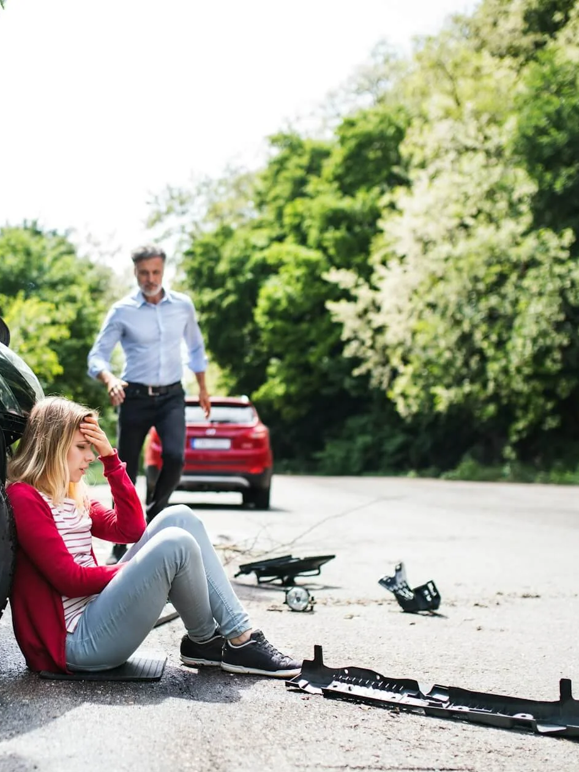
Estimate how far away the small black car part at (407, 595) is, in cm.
616.8
